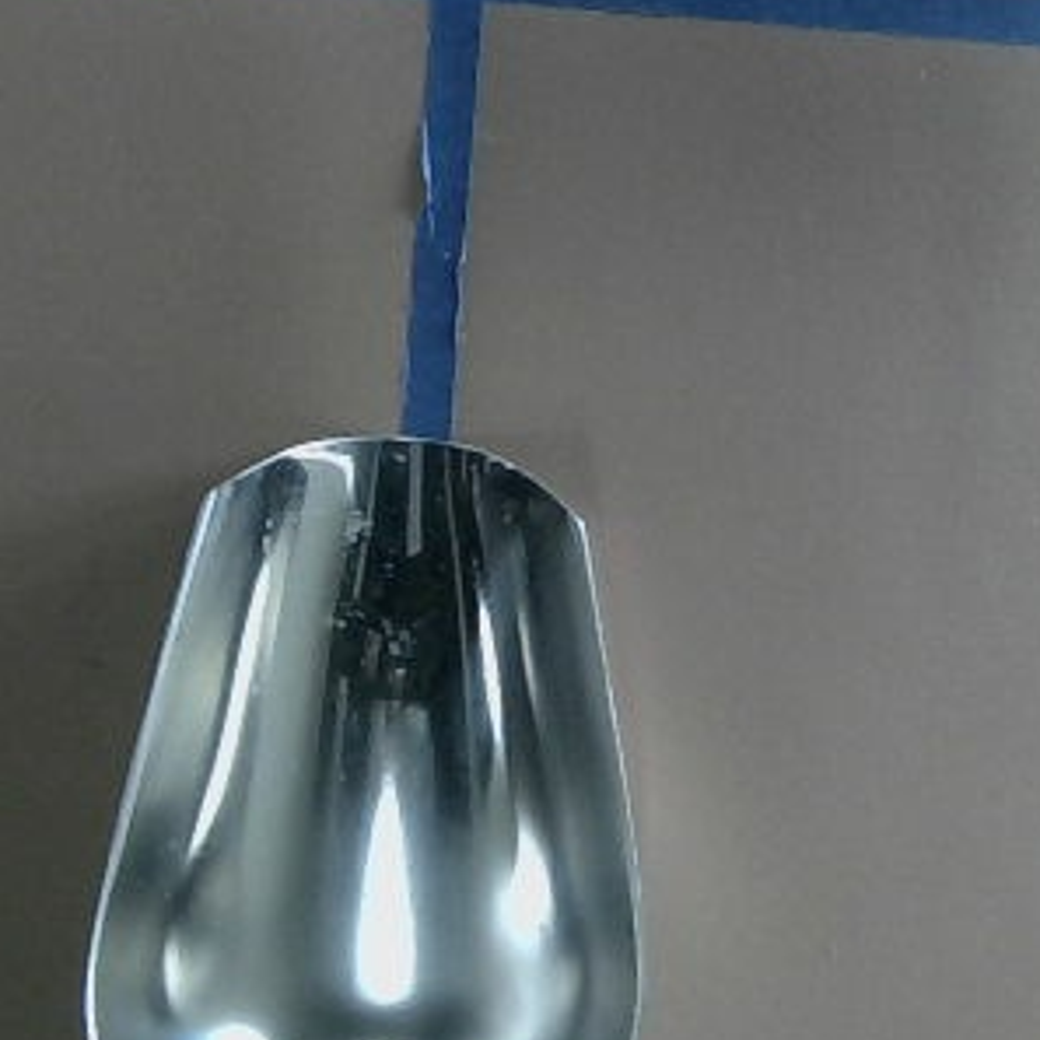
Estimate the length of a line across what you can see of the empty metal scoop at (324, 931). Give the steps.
Real span ≈ 9.7 cm
Opposite edges: (96, 931), (635, 931)
Apparent span = 635 − 96 = 539 px
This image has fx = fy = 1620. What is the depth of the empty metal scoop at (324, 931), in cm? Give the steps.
Distance = focal length × real span / apparent span = 1620 × 9.7 / 539 = 29.2 cm
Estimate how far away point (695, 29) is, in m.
0.315
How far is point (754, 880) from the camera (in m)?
0.331
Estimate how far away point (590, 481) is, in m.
0.322
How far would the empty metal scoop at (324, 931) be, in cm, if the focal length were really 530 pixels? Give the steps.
Distance = focal length × real span / apparent span = 530 × 9.7 / 539 = 9.5 cm
